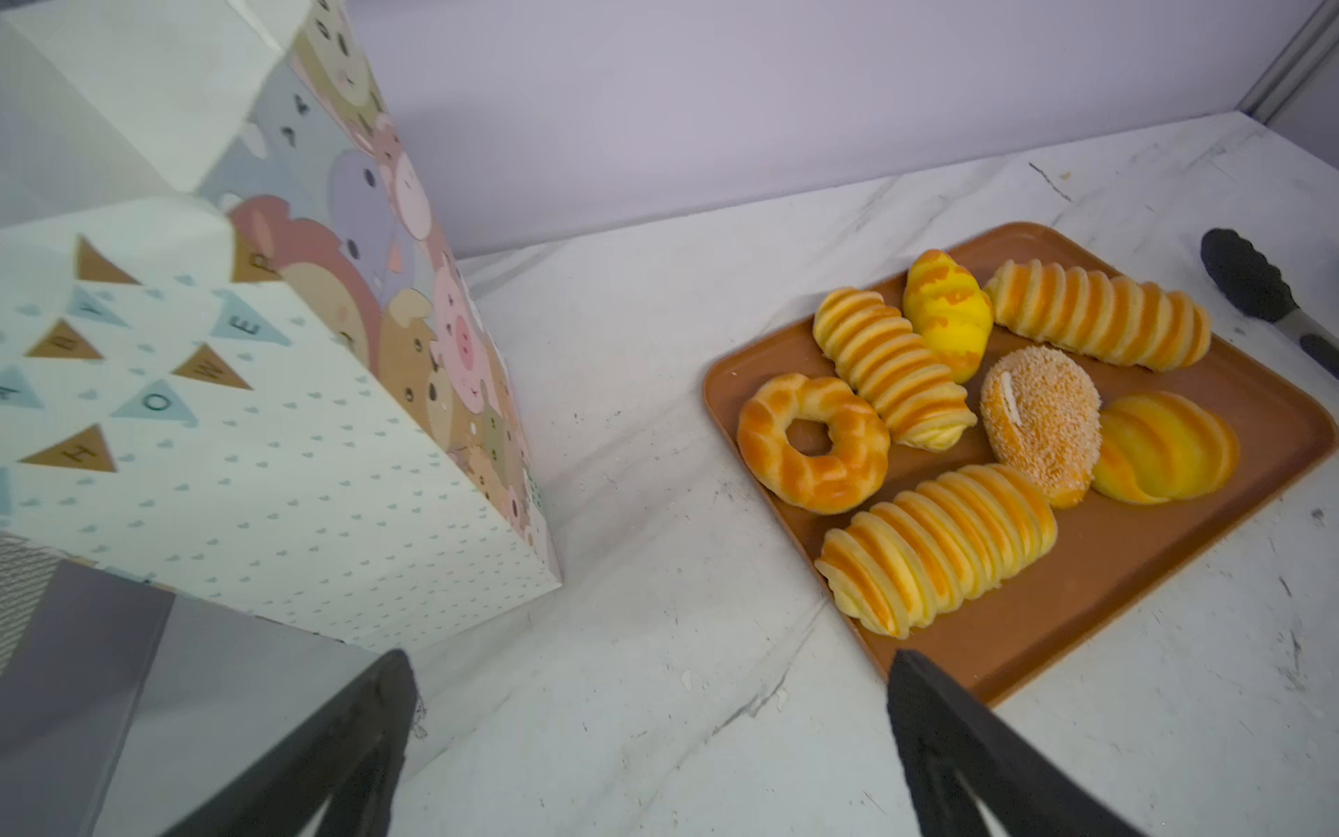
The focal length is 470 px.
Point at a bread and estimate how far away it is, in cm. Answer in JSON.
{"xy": [867, 338], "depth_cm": 35.9}
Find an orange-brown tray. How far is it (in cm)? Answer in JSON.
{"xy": [1123, 545], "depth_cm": 30.3}
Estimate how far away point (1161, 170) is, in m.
0.502
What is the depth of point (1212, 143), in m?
0.520
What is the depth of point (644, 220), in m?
0.542
